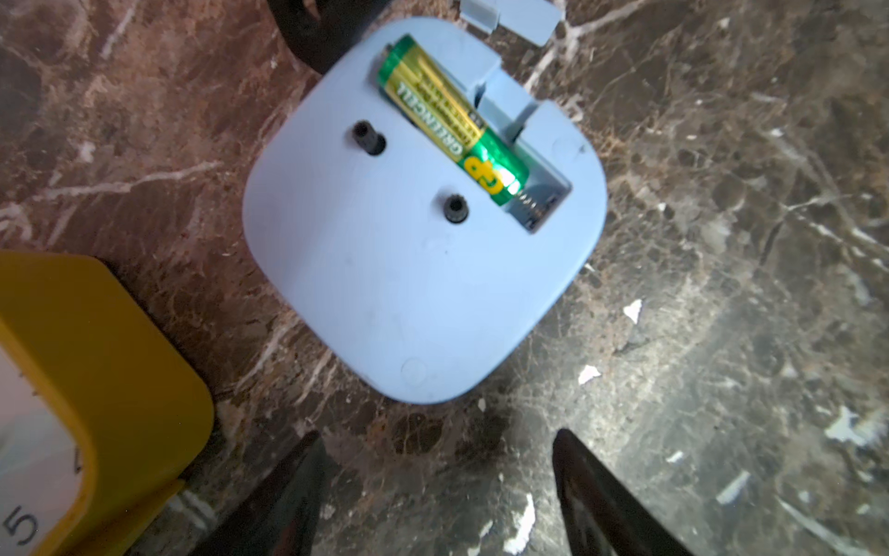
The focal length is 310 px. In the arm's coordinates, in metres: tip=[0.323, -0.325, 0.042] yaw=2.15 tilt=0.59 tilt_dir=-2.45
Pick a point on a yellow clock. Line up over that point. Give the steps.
Yellow clock: at (96, 360)
Spot straight below the gripper: (441, 418)
Offset right in the picture ≈ -0.107 m
Offset up in the picture ≈ 0.025 m
Picture right, in the arm's axes = (cos(yaw), sin(yaw)) = (cos(2.15), sin(2.15)) = (-0.547, 0.837)
Picture up, in the arm's axes = (-sin(yaw), cos(yaw)) = (-0.837, -0.547)
Move = offset right × picture right + offset up × picture up = -0.107 × (-0.547, 0.837) + 0.025 × (-0.837, -0.547) = (0.038, -0.103) m
Goal = tip + move = (0.323, -0.325) + (0.038, -0.103) = (0.361, -0.428) m
Length of the move = √(0.038² + (-0.103)²) = 0.110 m
Lined up before the move (within 0.02 m)? 0.110 ≥ 0.02, so no
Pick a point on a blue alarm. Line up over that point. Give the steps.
Blue alarm: at (385, 287)
Spot straight below the gripper: (441, 418)
Offset right in the picture ≈ -0.012 m
Offset up in the picture ≈ 0.045 m
Picture right, in the arm's axes = (cos(yaw), sin(yaw)) = (cos(2.15), sin(2.15)) = (-0.547, 0.837)
Picture up, in the arm's axes = (-sin(yaw), cos(yaw)) = (-0.837, -0.547)
Move = offset right × picture right + offset up × picture up = -0.012 × (-0.547, 0.837) + 0.045 × (-0.837, -0.547) = (-0.031, -0.035) m
Goal = tip + move = (0.323, -0.325) + (-0.031, -0.035) = (0.292, -0.360) m
Length of the move = √((-0.031)² + (-0.035)²) = 0.047 m
Lined up before the move (within 0.02 m)? 0.047 ≥ 0.02, so no
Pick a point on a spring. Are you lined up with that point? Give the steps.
Spring: at (529, 205)
Spot straight below the gripper: (441, 418)
Offset right in the picture ≈ 0.026 m
Offset up in the picture ≈ 0.065 m
Picture right, in the arm's axes = (cos(yaw), sin(yaw)) = (cos(2.15), sin(2.15)) = (-0.547, 0.837)
Picture up, in the arm's axes = (-sin(yaw), cos(yaw)) = (-0.837, -0.547)
Move = offset right × picture right + offset up × picture up = 0.026 × (-0.547, 0.837) + 0.065 × (-0.837, -0.547) = (-0.069, -0.014) m
Goal = tip + move = (0.323, -0.325) + (-0.069, -0.014) = (0.254, -0.339) m
Length of the move = √((-0.069)² + (-0.014)²) = 0.070 m
Lined up (within 0.02 m)? 0.070 ≥ 0.02, so no
